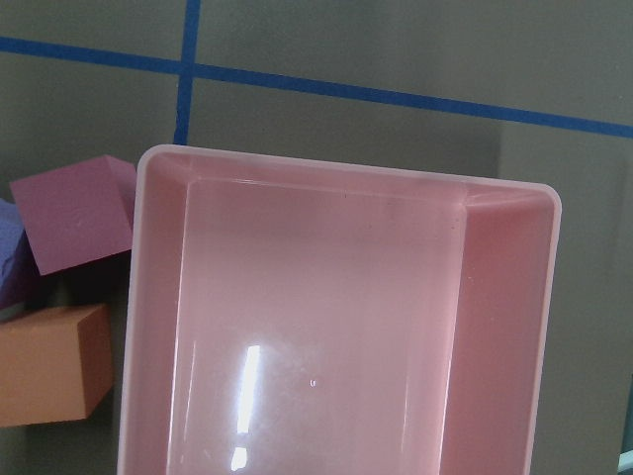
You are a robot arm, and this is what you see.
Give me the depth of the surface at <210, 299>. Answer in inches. Around 13.9 in.
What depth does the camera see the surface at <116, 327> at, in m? Its depth is about 0.349 m.
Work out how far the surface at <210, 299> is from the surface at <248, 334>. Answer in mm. About 41 mm.
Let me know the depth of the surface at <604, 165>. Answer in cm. 39.1 cm or so.
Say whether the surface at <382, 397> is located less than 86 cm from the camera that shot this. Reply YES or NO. YES
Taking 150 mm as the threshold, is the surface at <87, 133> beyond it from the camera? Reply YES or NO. YES
